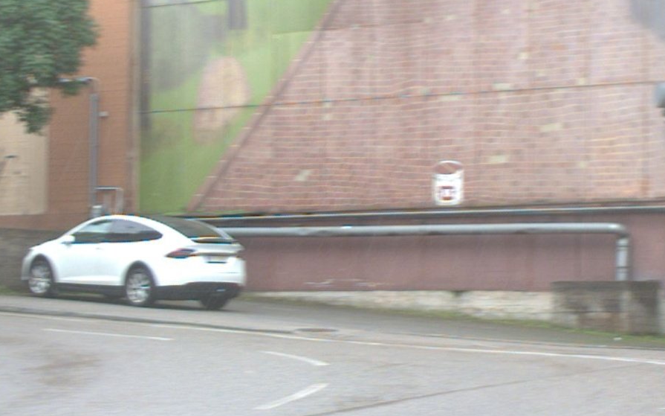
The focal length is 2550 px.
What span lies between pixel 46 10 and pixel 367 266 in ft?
27.4

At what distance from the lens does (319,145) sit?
176 ft

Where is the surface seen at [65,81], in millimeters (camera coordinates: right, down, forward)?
(-6059, -2846, 57599)

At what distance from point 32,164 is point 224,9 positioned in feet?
20.4

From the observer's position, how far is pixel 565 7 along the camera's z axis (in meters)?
50.4

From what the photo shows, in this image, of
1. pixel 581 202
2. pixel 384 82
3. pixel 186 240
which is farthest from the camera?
pixel 384 82

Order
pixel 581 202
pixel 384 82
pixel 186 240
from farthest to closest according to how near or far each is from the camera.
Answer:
pixel 384 82 → pixel 581 202 → pixel 186 240

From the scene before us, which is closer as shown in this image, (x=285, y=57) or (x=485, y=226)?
(x=485, y=226)

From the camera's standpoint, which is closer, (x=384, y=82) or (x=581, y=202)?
(x=581, y=202)

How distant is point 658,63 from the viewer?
161 feet

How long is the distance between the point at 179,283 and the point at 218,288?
0.75m

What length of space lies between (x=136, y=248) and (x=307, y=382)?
79.2ft

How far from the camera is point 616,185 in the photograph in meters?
49.5

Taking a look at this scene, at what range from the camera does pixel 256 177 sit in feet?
179

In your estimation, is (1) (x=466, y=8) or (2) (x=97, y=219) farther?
(1) (x=466, y=8)

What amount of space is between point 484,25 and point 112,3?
7.62 metres

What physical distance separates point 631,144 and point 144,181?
12.0 metres

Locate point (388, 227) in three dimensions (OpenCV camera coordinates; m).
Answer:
(1.13, 0.39, 52.10)

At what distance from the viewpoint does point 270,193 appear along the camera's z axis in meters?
54.4

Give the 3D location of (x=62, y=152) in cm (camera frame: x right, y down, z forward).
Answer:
(-612, -124, 5757)

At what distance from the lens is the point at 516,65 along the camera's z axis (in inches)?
2005

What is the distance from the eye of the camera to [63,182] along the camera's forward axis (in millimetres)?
57554

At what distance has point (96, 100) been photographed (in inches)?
2247
